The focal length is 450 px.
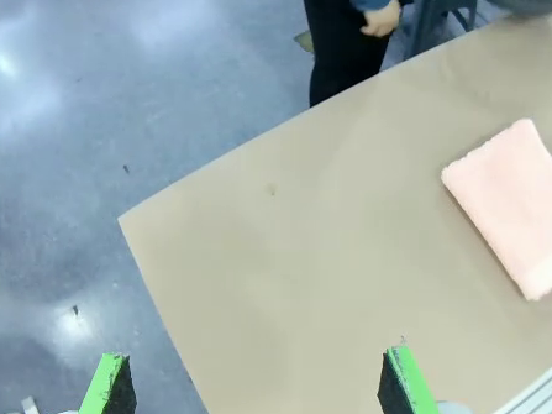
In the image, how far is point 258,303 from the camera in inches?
26.86

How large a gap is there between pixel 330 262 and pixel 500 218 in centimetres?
28.0

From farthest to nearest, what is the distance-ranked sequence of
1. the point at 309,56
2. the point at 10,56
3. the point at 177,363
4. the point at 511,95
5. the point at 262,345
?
the point at 10,56 > the point at 309,56 > the point at 177,363 > the point at 511,95 > the point at 262,345

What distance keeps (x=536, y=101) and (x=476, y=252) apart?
352 millimetres

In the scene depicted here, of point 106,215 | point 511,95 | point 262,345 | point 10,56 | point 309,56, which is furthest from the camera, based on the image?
point 10,56

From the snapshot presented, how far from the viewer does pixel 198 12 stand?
212.8 cm

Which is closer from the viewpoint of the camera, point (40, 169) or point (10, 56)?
point (40, 169)

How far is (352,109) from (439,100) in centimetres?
16.6

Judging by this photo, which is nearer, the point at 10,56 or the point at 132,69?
the point at 132,69

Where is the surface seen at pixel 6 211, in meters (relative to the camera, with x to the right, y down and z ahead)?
(-1.257, 0.006, 1.836)

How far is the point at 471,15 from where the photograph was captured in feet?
5.212

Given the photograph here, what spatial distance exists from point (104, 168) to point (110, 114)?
284 mm

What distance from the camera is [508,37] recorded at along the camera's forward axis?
0.828 meters

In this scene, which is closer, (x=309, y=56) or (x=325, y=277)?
(x=325, y=277)

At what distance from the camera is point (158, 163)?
1.826 m

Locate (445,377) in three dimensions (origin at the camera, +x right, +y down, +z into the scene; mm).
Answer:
(259, 254, 611)

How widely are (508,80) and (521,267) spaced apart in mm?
394

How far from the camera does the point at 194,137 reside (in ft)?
6.067

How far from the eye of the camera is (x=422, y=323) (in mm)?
646

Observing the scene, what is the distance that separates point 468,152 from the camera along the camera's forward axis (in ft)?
2.428

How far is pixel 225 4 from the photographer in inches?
83.99

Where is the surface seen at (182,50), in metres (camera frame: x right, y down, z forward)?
(-0.445, -0.761, 2.042)

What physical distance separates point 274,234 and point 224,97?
4.332 feet
